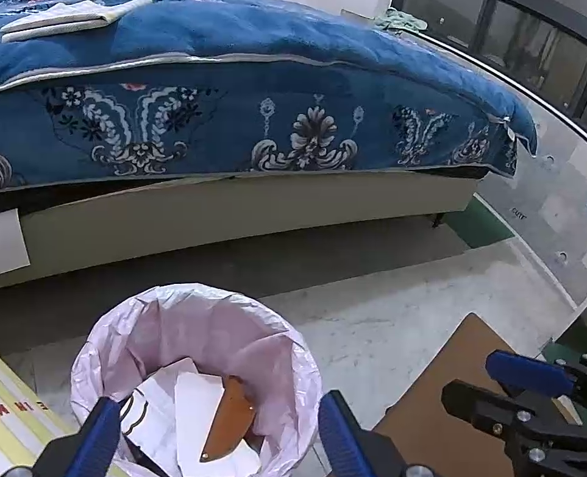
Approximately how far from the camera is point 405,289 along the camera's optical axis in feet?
3.36

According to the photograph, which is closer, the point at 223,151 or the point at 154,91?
the point at 154,91

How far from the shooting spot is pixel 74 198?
1.662ft

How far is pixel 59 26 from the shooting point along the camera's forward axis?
338mm

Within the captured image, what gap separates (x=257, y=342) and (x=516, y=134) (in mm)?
1009

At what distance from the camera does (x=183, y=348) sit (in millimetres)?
491

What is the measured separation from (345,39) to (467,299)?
85.1 cm

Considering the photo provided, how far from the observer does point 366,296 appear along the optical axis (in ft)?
3.13

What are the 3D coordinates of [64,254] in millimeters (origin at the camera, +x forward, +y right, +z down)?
(552, -383, 15)

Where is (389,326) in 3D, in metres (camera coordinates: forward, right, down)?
(0.891, 0.241, 0.207)

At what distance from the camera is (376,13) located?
82.21 inches

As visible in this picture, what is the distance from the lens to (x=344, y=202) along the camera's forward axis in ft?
2.87

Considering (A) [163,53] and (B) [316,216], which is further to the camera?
(B) [316,216]

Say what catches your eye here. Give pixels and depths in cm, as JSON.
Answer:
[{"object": "pink liner", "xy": [121, 338], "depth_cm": 38.3}, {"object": "blue-covered bed", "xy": [128, 100], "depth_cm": 43.7}]

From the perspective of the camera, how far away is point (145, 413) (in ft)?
1.31

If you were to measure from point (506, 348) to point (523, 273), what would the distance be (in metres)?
1.08

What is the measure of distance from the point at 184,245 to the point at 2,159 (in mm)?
390

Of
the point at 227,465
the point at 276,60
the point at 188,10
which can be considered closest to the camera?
the point at 227,465
